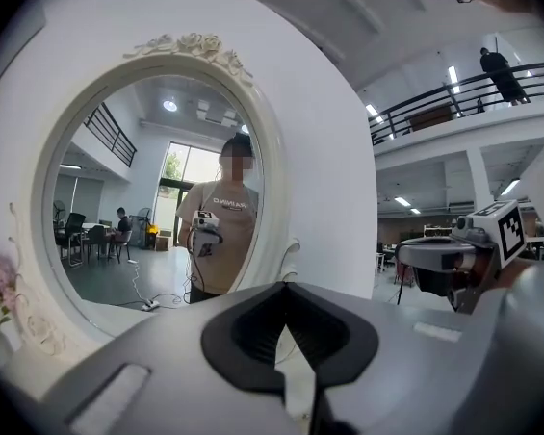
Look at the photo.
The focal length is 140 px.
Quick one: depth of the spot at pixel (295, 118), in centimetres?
34.9 cm
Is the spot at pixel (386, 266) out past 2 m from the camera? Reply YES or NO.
YES
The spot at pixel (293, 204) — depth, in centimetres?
34.2 cm
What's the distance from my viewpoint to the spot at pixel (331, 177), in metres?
0.421 m
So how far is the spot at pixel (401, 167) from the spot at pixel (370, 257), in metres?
2.364 m
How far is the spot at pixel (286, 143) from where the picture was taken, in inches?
13.1 in
